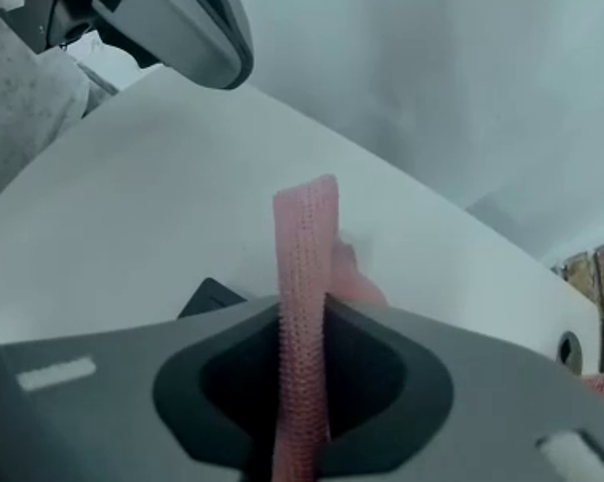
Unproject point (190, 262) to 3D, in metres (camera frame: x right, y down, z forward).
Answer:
(-0.067, 0.015, 0.143)

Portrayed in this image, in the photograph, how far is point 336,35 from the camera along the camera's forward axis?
0.781ft

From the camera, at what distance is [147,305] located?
0.13 m

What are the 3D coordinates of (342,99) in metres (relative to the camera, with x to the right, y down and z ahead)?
(0.060, -0.207, 0.311)

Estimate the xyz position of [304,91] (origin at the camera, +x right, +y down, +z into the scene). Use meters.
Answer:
(0.002, -0.234, 0.331)

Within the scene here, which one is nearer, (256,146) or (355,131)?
(256,146)

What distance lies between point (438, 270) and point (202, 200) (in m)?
0.18

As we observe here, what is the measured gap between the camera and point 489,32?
0.477 ft

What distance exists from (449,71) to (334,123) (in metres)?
0.19

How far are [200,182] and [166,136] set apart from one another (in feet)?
0.18

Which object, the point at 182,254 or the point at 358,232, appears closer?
the point at 182,254

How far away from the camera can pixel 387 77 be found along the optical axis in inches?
9.89

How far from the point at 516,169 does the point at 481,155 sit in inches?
2.13

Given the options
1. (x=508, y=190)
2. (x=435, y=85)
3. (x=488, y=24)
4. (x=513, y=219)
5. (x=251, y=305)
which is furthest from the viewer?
(x=513, y=219)

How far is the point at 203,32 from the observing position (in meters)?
0.07

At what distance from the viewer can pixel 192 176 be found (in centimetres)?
16.0

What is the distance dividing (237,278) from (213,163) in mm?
85

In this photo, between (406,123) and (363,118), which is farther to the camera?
(363,118)

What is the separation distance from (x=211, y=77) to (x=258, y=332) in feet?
0.36

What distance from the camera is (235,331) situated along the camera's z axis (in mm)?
82

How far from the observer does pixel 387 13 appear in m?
0.19

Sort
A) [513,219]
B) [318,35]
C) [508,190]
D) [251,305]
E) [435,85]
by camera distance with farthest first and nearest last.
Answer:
[513,219] > [508,190] > [318,35] > [435,85] > [251,305]

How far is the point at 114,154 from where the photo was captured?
152 mm
